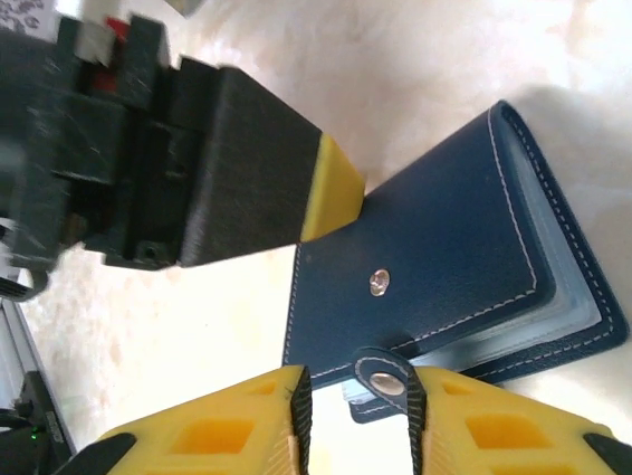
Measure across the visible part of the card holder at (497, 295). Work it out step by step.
Physical span ≈ 11.0 cm
Edge pixels: (284, 362), (573, 216)
Span in the image = √((573 - 284)² + (362 - 216)²) = 324 px
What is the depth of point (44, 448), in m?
0.372
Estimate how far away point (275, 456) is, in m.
0.062
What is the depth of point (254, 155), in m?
0.130
